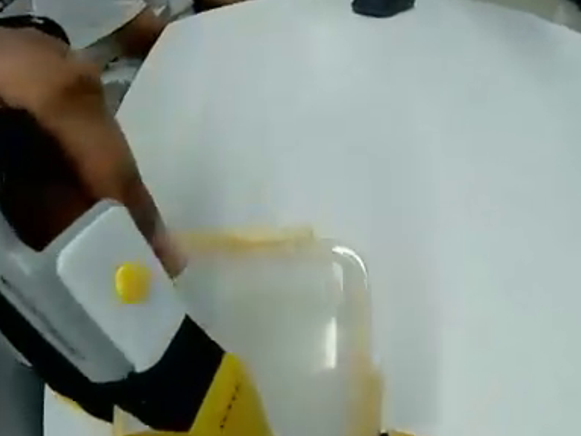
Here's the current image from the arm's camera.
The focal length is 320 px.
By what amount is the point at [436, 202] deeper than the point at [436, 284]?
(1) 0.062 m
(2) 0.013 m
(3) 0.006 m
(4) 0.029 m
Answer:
(4)
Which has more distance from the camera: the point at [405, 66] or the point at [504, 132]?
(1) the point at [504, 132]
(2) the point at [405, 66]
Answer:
(2)
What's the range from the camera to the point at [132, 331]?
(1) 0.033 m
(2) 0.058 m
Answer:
(2)
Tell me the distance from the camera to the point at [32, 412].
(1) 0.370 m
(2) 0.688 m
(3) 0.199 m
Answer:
(3)
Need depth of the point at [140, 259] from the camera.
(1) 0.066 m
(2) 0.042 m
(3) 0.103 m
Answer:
(1)
